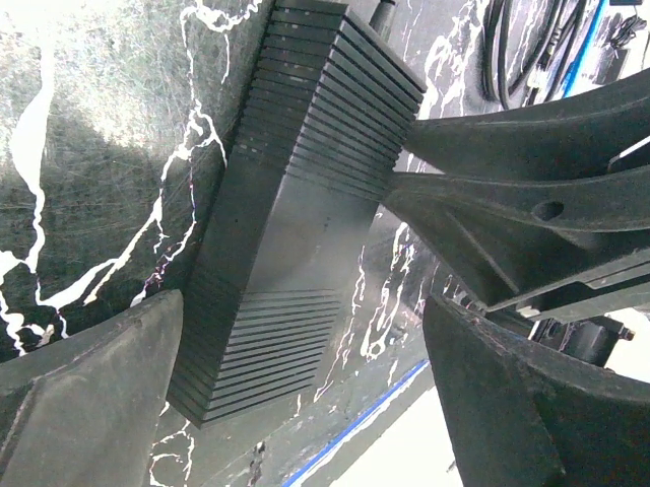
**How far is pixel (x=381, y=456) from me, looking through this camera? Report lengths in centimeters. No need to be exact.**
46 cm

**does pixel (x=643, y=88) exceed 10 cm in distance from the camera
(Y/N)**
Y

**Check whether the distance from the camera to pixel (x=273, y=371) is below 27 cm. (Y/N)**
Y

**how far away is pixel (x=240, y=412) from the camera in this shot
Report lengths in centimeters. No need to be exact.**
16 cm

